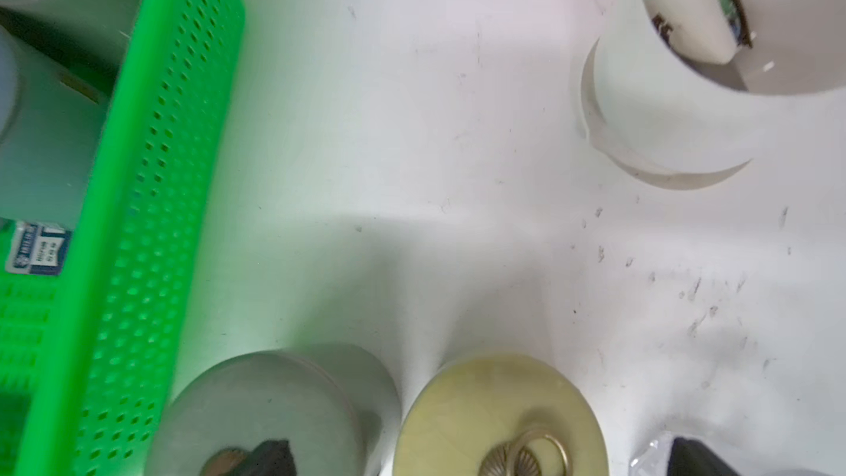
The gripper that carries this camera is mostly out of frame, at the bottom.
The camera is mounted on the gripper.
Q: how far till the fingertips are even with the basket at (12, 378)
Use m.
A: roughly 0.105 m
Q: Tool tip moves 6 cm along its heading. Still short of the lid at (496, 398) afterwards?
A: no
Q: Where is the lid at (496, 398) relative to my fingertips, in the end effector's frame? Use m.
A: 0.006 m right / 0.024 m down / 0.040 m forward
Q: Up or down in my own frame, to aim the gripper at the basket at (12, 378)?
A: down
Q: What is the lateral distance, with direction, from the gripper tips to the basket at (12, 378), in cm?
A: 26.9 cm left
